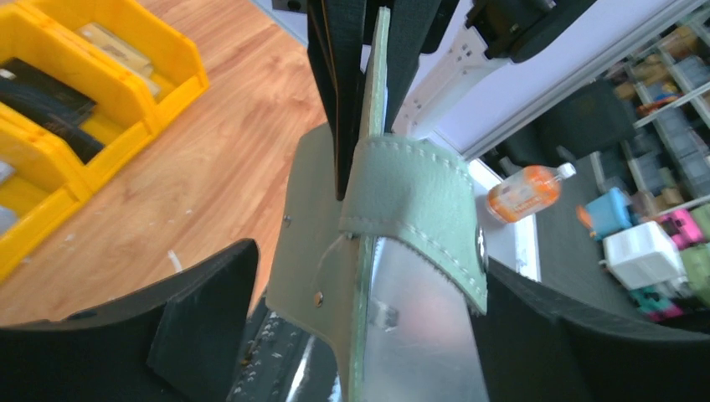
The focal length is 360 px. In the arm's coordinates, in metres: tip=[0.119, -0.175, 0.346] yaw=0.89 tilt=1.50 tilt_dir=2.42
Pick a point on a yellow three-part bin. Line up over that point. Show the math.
Yellow three-part bin: pixel (53, 183)
Where the gripper would land: (187, 370)
Gap right in the picture: about -0.182 m
Gap up in the picture: about 0.150 m
Picture right, in the arm's axes = (cos(yaw), sin(yaw)) = (cos(0.89), sin(0.89)) = (0.629, 0.777)
Picture up, in the arm's axes = (-sin(yaw), cos(yaw)) = (-0.777, 0.629)
Move = gap right * picture right + gap up * picture up = -0.182 * (0.629, 0.777) + 0.150 * (-0.777, 0.629) = (-0.231, -0.047) m
New position = tip + move = (0.119, -0.175) + (-0.231, -0.047) = (-0.112, -0.222) m
Distance to move = sqrt((-0.231)^2 + (-0.047)^2) = 0.236 m
Lined up before the move (within 0.02 m)? 0.236 >= 0.02, so no
